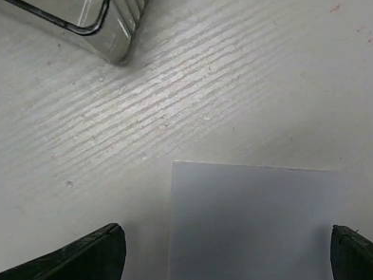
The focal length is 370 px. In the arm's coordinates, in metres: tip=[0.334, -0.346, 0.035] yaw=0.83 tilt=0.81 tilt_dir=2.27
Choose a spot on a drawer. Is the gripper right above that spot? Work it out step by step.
Drawer: at (85, 4)
Spot straight below the gripper: (221, 224)
Error right in the image ≈ -0.057 m
Error up in the image ≈ 0.095 m
Image right, in the arm's axes = (cos(yaw), sin(yaw)) = (cos(0.83), sin(0.83)) = (0.675, 0.738)
Image up, in the arm's axes = (-sin(yaw), cos(yaw)) = (-0.738, 0.675)
Move = error right * image right + error up * image up = -0.057 * (0.675, 0.738) + 0.095 * (-0.738, 0.675) = (-0.109, 0.022) m
Target = tip + move = (0.334, -0.346) + (-0.109, 0.022) = (0.225, -0.324) m
Distance to move = sqrt((-0.109)^2 + 0.022^2) = 0.111 m
Lined up (within 0.02 m)? 0.111 >= 0.02, so no
